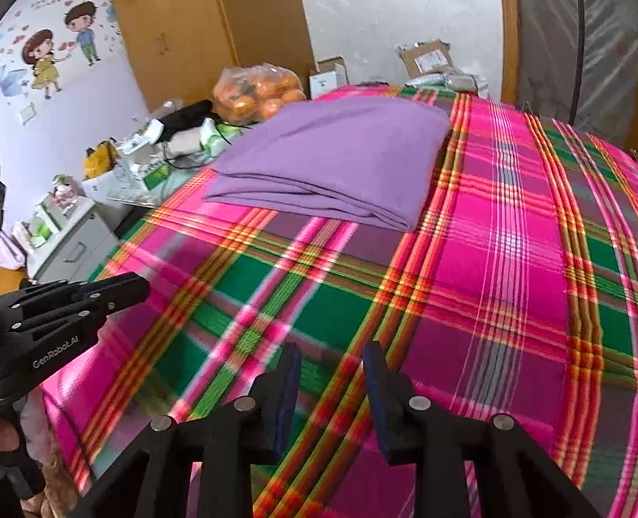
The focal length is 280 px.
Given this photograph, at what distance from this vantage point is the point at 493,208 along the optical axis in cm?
20.4

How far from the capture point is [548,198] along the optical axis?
0.200m

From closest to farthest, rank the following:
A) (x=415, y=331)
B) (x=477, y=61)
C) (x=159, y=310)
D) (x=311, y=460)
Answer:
1. (x=311, y=460)
2. (x=415, y=331)
3. (x=159, y=310)
4. (x=477, y=61)

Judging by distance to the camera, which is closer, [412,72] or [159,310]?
[159,310]

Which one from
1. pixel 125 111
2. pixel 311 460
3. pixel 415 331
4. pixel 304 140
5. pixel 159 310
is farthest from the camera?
pixel 125 111

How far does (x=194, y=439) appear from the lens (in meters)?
0.064

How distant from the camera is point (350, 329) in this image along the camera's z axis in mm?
159

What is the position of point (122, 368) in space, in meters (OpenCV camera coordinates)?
(-0.153, 0.081, 0.168)

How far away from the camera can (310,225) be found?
22.8cm

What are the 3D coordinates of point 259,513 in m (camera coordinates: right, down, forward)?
(-0.032, 0.123, 0.094)

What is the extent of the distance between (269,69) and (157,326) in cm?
89.3

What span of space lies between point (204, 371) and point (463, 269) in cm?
18.0

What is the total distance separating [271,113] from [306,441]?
35.19 inches

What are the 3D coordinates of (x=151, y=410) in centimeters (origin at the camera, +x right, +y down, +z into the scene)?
(-11.2, 9.7, 14.2)

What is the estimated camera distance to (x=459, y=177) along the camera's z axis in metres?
0.240

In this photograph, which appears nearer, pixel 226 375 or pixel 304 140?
pixel 226 375

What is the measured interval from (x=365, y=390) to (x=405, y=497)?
6.1cm

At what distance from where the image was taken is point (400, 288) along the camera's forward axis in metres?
0.171

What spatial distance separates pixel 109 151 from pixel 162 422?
4.910 ft

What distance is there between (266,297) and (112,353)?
14.6 centimetres

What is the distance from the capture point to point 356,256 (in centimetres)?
19.5

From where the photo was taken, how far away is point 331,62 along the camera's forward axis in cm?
130.9
